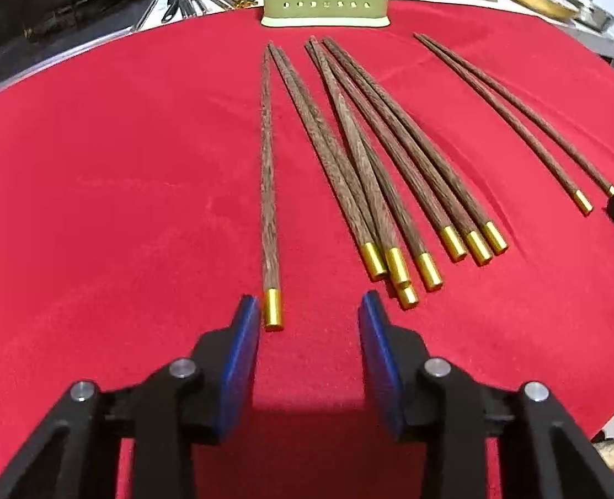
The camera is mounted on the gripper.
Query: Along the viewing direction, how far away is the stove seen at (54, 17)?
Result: 14.5 inches
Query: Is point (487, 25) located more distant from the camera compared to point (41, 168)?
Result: Yep
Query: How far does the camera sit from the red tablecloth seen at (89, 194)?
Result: 6.8 inches
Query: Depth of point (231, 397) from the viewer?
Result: 2.9 inches
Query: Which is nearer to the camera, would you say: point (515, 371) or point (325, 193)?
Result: Point (515, 371)
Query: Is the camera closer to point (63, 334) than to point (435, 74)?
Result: Yep
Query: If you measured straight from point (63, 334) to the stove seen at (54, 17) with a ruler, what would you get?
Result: 23.9 inches
